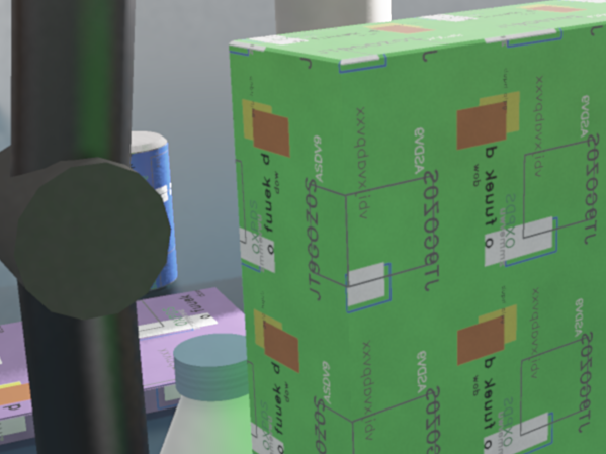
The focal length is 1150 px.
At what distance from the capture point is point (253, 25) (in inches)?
102.75

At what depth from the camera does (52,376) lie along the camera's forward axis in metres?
0.486

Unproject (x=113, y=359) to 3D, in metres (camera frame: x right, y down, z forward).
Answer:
(-0.080, 0.056, 0.488)

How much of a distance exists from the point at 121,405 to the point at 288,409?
0.621ft

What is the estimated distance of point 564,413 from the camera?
0.347 metres

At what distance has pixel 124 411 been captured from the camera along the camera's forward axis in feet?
1.636

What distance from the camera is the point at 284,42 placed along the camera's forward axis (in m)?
0.304

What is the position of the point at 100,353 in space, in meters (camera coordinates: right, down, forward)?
(-0.085, 0.053, 0.485)

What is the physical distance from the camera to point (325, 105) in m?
0.280

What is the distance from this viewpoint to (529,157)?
1.033 feet

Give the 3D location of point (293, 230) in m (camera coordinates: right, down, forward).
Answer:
(-0.002, 0.001, 0.303)

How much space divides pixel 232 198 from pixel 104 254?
0.729 meters

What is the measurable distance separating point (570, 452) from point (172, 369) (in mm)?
419

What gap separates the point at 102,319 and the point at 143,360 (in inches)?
10.94

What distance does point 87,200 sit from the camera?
0.454 metres

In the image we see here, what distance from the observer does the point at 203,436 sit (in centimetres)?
39.5

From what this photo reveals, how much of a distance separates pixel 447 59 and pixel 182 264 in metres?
0.719
